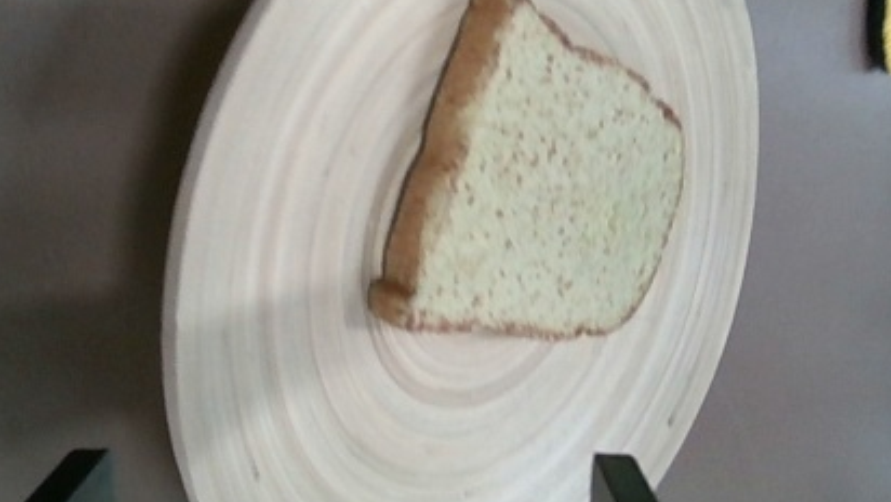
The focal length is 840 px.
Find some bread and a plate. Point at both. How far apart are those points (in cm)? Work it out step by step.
Bread: at (539, 195), depth: about 30.6 cm
Plate: at (386, 481), depth: about 29.5 cm
Gap in the image plane: about 11.5 cm
Depth gap = 30.6 - 29.5 = 1.1 cm
Straight-line distance = sqrt(gap in the image plane^2 + depth gap^2) = sqrt(11.5^2 + 1.1^2) = 11.6 cm
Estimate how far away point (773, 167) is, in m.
0.528
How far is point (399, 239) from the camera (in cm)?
27.8
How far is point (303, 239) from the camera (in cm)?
24.9
